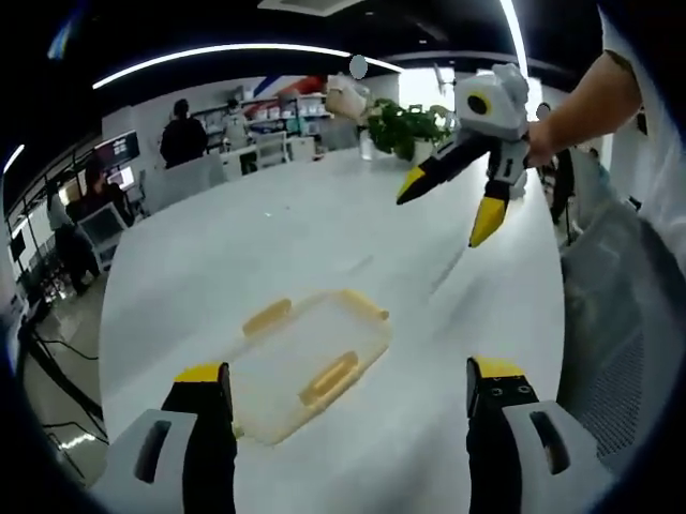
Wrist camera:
The container at (307, 364) is how far from point (376, 172)? 71.3 cm
What is the range offset of point (376, 172) behind the container at (307, 364)? 57.1 cm
The white table at (268, 235) — depth? 42.2 cm
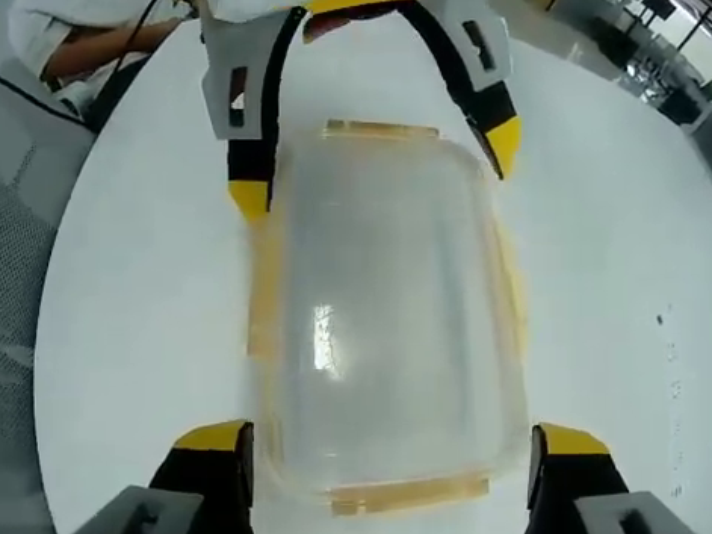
The container at (386, 309) is how far from point (180, 341)? 13.3 cm
What is the range offset of point (301, 65) behind the container at (386, 309)? 10.4 cm
Point (180, 341) — depth? 17.8 cm
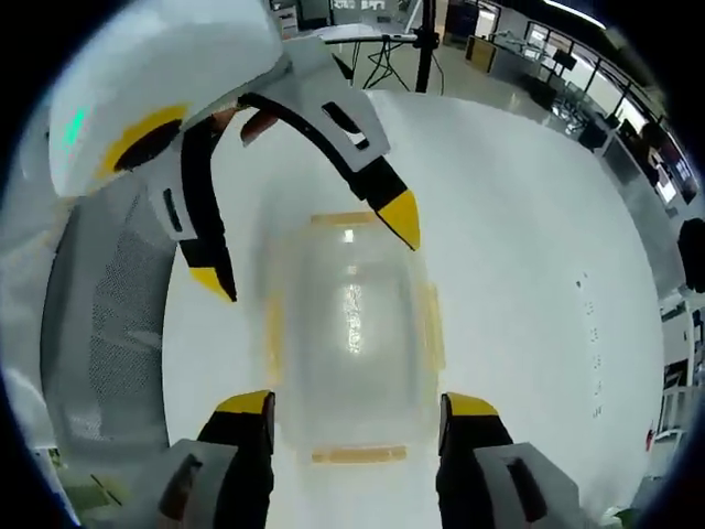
Point (537, 209) is how far from point (408, 449)? 38.1 cm
What is the range offset of point (408, 449) behind point (354, 153)? 9.4 cm
Point (355, 245) — depth? 25.2 cm
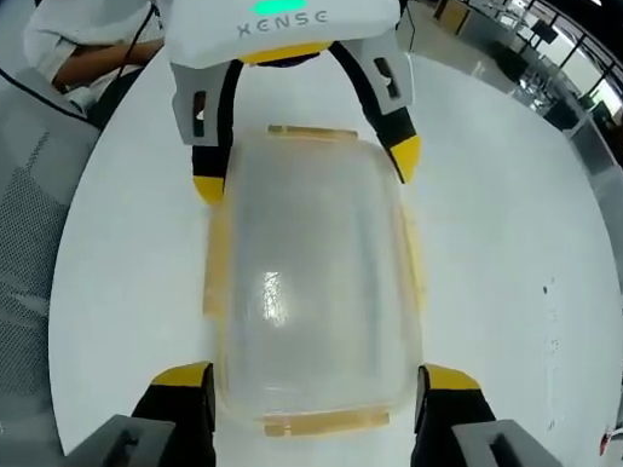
The table at (492, 261) is how far from point (307, 351)? 22.4 cm
The table at (492, 261) — depth? 23.3 cm
